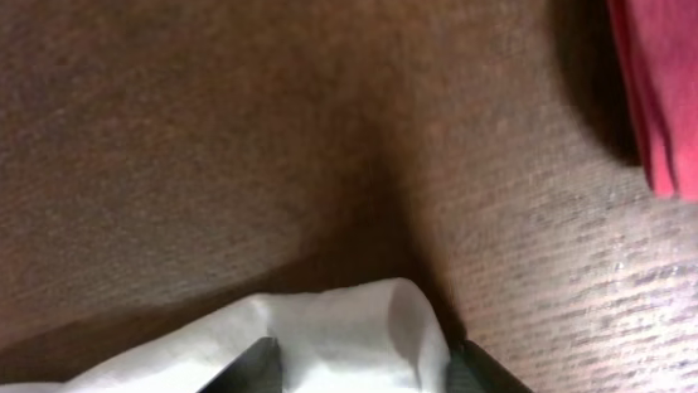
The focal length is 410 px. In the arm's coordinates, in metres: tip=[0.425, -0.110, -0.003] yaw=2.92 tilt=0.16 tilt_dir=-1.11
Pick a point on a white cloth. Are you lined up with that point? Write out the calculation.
White cloth: at (358, 335)
Going straight down, the gripper lands at: (363, 360)
Offset right in the picture ≈ -0.001 m
Offset up in the picture ≈ 0.010 m
Picture right, in the arm's axes = (cos(yaw), sin(yaw)) = (cos(2.92), sin(2.92)) = (-0.976, 0.220)
Picture up, in the arm's axes = (-sin(yaw), cos(yaw)) = (-0.220, -0.976)
Move = offset right · picture right + offset up · picture up = -0.001 · (-0.976, 0.220) + 0.010 · (-0.220, -0.976) = (-0.001, -0.010) m
Target = tip + move = (0.425, -0.110) + (-0.001, -0.010) = (0.424, -0.120) m
Distance to move = √((-0.001)² + (-0.010)²) = 0.010 m
Lined up (within 0.02 m)? 0.010 < 0.02, so yes
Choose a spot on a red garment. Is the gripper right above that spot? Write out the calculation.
Red garment: at (691, 28)
Going straight down, the gripper lands at: (363, 360)
Offset right in the picture ≈ 0.048 m
Offset up in the picture ≈ 0.070 m
Picture right, in the arm's axes = (cos(yaw), sin(yaw)) = (cos(2.92), sin(2.92)) = (-0.976, 0.220)
Picture up, in the arm's axes = (-sin(yaw), cos(yaw)) = (-0.220, -0.976)
Move = offset right · picture right + offset up · picture up = 0.048 · (-0.976, 0.220) + 0.070 · (-0.220, -0.976) = (-0.062, -0.058) m
Target = tip + move = (0.425, -0.110) + (-0.062, -0.058) = (0.363, -0.168) m
Distance to move = √((-0.062)² + (-0.058)²) = 0.085 m
Lined up (within 0.02 m)? 0.085 ≥ 0.02, so no
